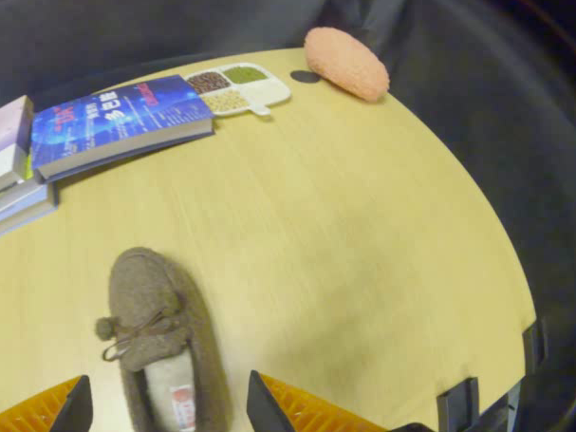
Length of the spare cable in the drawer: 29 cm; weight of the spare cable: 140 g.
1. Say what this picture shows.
It shows a gripper's view of a light wooden tabletop with a brown shoe, some books, a sectioned white item and a fuzzy pink-orange object on it.
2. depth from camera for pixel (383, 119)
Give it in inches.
20.2 in
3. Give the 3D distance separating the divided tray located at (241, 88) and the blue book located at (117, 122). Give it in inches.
8.8 in
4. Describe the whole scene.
A pale yellow wooden surface with a rounded edge holds a brown shoe near the front, some books on the left, and a white item with sections of beans or grains at the back. A fuzzy pink-orange object sits at the far edge, and dark material surrounds the surface. Orange and black gripper fingers show at the bottom.
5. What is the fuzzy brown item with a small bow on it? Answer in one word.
Shoe
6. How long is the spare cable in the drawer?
The spare cable in the drawer is 29 cm long.
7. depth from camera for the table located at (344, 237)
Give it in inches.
14.2 in
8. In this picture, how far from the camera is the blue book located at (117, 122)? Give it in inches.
14.8 in
